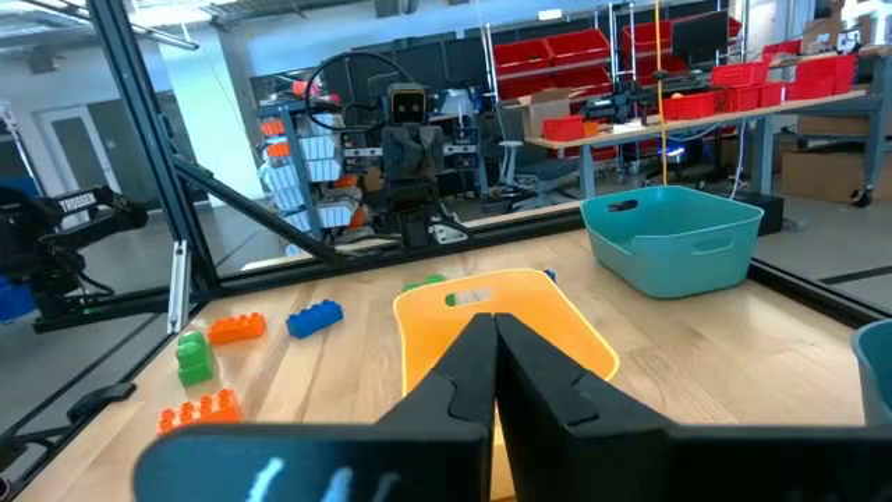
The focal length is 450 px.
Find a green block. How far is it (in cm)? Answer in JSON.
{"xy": [193, 350], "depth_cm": 47.5}
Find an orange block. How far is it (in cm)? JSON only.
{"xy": [215, 410], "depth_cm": 38.8}
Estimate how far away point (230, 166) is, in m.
4.37
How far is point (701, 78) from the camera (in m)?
2.50
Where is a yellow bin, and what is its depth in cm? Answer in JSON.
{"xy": [527, 297], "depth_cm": 41.1}
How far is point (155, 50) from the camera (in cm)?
405.0
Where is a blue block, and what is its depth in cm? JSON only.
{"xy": [324, 314], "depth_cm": 55.2}
